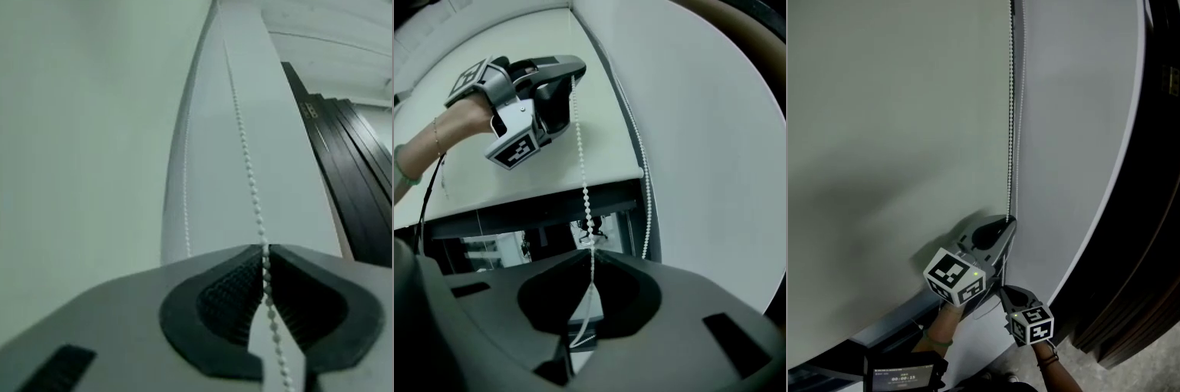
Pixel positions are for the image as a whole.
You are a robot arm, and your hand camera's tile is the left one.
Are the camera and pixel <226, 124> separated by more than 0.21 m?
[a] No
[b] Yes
b

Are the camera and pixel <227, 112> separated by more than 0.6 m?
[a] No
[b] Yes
a

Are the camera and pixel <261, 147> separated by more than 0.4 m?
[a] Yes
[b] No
b

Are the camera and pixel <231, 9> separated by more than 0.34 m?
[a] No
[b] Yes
b

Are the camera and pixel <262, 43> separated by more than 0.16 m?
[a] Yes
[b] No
a

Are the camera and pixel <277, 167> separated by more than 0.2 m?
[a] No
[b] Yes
b

